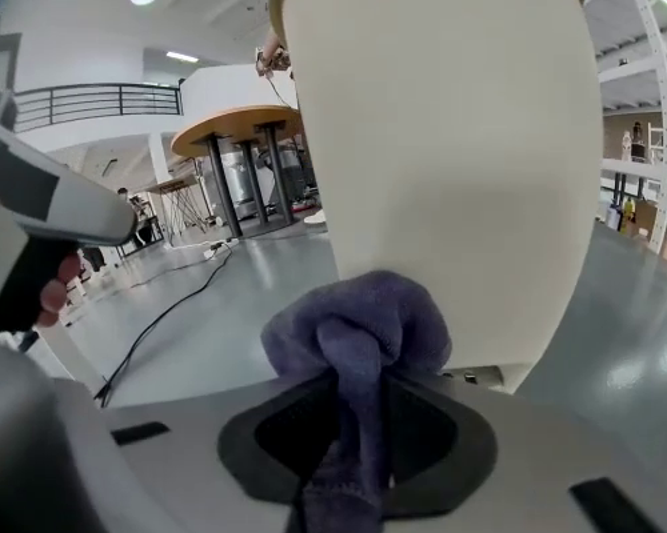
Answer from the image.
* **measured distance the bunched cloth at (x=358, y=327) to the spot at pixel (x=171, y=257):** 1.829 meters
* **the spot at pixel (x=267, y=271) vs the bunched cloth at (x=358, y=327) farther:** the spot at pixel (x=267, y=271)
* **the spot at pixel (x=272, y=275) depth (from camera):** 0.654 meters
